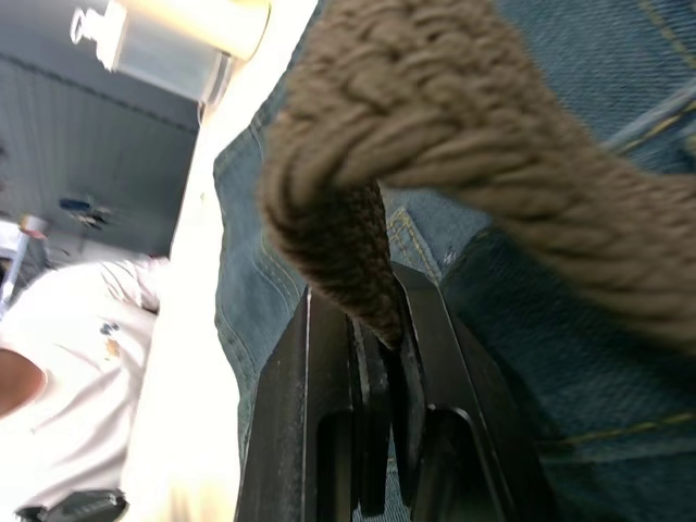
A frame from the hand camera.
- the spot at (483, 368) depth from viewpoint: 6 cm
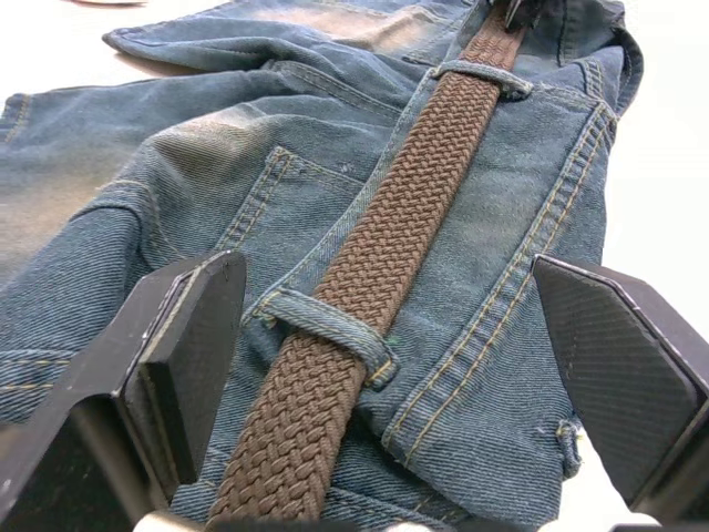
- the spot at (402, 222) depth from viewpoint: 18 cm
